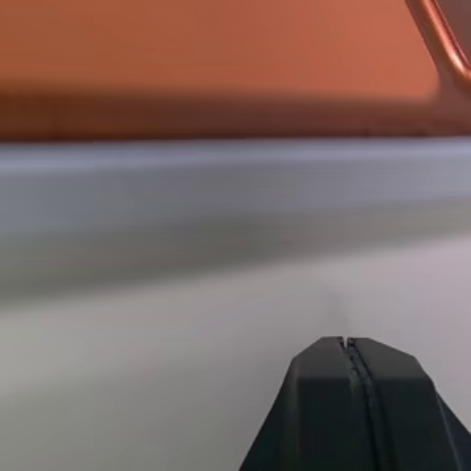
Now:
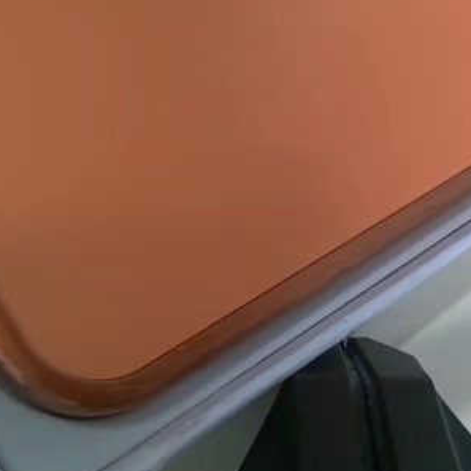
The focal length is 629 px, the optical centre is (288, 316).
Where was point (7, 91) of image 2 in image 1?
out of view
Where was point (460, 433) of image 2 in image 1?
on the gripper
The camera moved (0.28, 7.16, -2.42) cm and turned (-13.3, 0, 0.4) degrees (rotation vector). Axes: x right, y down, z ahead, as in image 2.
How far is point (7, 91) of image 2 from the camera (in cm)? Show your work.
Match in image 1: out of view, so can't triangulate
Depth by eye: about 7.2 cm
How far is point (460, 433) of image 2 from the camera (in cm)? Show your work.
Match in image 1: it moves with the camera, so can't triangulate
Depth by eye: about 7.2 cm
